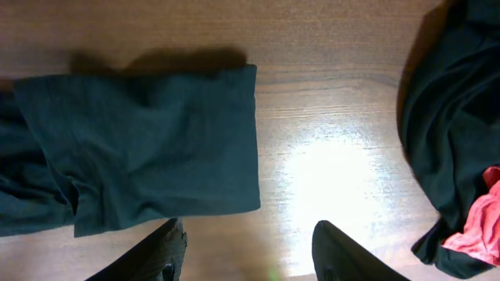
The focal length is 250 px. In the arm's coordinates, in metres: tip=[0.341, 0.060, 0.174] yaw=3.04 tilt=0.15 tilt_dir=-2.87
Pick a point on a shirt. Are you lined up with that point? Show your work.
Shirt: pixel (155, 140)
Where the gripper would land: (226, 117)
Gap right in the image ≈ -0.067 m
Gap up in the image ≈ -0.021 m
Image right, in the arm's axes = (cos(yaw), sin(yaw)) = (cos(3.04), sin(3.04)) = (-0.995, 0.101)
Image up, in the arm's axes = (-sin(yaw), cos(yaw)) = (-0.101, -0.995)
Move = gap right × image right + gap up × image up = -0.067 × (-0.995, 0.101) + (-0.021) × (-0.101, -0.995) = (0.069, 0.014) m
New position = tip + move = (0.341, 0.060) + (0.069, 0.014) = (0.410, 0.074) m
Distance to move = √(0.069² + 0.014²) = 0.070 m
Lined up (within 0.02 m)? 0.070 ≥ 0.02, so no
